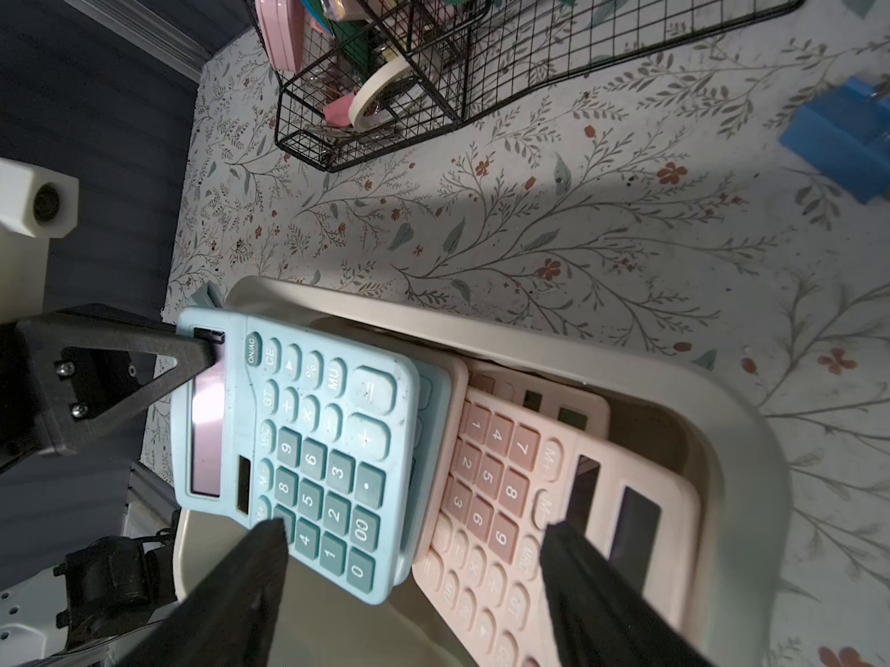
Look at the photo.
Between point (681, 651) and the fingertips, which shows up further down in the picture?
point (681, 651)
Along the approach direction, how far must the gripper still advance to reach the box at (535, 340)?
roughly 0.051 m
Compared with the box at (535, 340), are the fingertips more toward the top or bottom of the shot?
bottom
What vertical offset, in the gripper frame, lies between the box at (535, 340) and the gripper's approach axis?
0.026 m up
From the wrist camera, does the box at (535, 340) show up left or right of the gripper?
right
